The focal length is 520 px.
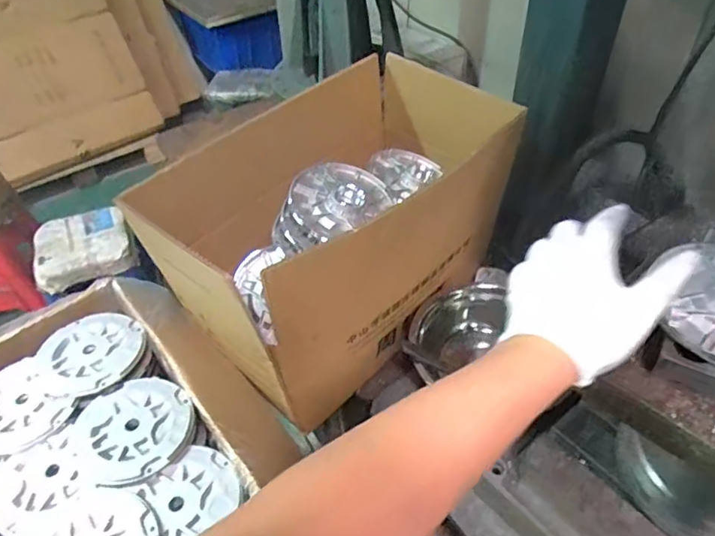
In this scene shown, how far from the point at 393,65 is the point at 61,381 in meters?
0.641

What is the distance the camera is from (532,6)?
0.761m

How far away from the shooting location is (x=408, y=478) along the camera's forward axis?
0.331 m

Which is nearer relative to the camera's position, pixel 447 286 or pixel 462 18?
pixel 447 286

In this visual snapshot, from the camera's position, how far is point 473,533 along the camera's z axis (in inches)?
24.36

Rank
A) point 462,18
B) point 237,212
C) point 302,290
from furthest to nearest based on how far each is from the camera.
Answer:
point 462,18
point 237,212
point 302,290

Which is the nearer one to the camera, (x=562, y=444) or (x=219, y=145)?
(x=562, y=444)

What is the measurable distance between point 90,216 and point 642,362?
1.708 metres

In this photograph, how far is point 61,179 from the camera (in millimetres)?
2131

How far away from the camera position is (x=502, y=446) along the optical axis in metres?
0.341

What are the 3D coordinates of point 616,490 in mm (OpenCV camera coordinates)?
(289, 248, 581)

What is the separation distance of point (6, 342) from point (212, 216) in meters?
0.327

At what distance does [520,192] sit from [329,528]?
0.673 metres

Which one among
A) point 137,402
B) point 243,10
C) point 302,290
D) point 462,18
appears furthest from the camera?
point 243,10

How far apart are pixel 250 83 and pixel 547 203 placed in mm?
1720

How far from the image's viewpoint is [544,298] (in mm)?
395

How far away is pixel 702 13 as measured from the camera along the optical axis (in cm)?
107.6

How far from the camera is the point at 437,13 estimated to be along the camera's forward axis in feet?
5.199

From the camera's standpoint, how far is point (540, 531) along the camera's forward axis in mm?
569

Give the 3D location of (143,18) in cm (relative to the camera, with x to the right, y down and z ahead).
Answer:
(-92.3, -107.9, 227.6)

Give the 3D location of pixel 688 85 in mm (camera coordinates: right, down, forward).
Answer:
(710, -391, 1119)

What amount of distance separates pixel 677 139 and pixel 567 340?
3.457 feet

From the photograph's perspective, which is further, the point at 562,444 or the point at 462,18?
the point at 462,18
